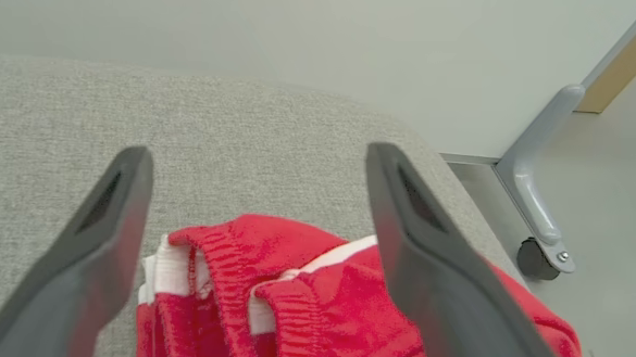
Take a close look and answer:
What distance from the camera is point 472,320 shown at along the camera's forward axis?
7.6 centimetres

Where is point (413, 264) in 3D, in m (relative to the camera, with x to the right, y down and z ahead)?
(0.014, 0.013, 0.087)

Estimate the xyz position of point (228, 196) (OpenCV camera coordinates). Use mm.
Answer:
(-44, 9, 263)

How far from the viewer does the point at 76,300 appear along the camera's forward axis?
7.2cm

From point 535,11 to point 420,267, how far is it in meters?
0.712

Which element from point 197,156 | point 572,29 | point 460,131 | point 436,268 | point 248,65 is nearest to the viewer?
point 436,268

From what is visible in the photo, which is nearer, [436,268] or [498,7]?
[436,268]

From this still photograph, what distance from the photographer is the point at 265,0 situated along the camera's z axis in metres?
0.579

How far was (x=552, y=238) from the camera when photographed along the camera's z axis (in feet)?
3.108

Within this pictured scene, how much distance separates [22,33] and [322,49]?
0.347 metres

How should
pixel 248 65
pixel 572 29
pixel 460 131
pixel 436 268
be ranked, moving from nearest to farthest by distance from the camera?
pixel 436 268 → pixel 248 65 → pixel 572 29 → pixel 460 131

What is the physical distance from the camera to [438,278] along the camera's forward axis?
0.082 meters

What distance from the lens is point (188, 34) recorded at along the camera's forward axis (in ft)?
1.912

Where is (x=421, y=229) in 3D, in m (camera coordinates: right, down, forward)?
(0.016, 0.008, 0.088)

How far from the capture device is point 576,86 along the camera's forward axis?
84.4cm

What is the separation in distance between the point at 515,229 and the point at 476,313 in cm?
94.6

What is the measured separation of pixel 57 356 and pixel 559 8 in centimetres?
77.2

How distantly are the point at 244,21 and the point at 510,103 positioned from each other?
1.463 ft

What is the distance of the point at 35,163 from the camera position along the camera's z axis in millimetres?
228

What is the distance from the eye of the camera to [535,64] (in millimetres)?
786

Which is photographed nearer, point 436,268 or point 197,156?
point 436,268

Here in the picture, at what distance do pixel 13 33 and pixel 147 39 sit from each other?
0.142 metres

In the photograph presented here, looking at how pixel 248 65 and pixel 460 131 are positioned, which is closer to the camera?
pixel 248 65
